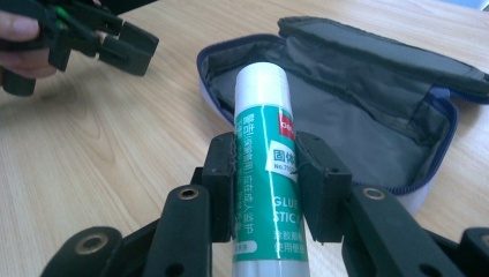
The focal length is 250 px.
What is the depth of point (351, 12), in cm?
37.8
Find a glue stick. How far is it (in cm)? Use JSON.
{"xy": [270, 251], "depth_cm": 7.4}
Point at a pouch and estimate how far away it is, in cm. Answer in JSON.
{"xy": [373, 85], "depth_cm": 23.1}
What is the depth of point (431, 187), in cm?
18.5
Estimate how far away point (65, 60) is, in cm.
21.0
